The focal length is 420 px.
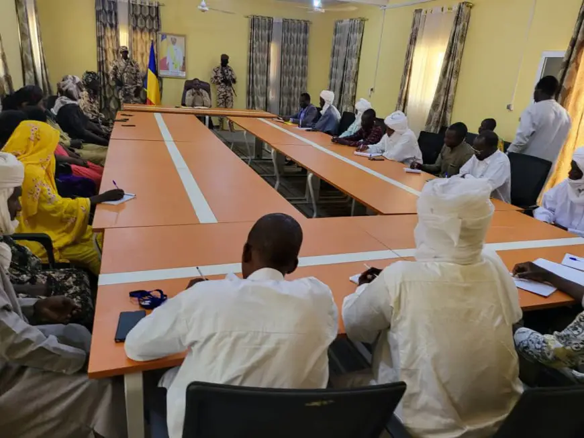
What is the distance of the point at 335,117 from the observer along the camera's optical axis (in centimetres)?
644

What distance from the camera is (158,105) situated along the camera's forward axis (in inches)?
290

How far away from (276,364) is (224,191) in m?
1.78

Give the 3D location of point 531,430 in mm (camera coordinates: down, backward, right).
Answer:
(519, -1031, 588)

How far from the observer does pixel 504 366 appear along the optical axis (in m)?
1.19

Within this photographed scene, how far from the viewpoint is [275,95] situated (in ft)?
32.3

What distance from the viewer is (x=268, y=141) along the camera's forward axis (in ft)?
15.3

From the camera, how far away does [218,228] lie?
81.2 inches

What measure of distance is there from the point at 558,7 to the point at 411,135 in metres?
2.32

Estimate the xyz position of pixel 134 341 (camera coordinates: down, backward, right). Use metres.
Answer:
(0.32, -1.11, -0.42)

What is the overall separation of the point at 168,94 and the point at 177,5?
5.94ft

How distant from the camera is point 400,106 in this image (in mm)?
7238

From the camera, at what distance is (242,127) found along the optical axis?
5.75m

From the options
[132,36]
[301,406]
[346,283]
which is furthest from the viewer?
[132,36]

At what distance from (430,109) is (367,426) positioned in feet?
20.4

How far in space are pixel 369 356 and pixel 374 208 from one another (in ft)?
3.69

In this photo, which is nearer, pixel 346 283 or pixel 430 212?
pixel 430 212

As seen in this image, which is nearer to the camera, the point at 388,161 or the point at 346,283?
the point at 346,283

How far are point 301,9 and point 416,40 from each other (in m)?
3.67

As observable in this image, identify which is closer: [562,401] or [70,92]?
[562,401]

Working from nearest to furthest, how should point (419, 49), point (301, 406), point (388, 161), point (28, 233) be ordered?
1. point (301, 406)
2. point (28, 233)
3. point (388, 161)
4. point (419, 49)

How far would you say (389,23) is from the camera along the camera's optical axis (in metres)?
7.70

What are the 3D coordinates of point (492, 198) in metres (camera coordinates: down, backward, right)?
(-0.15, -3.11, 1.48)
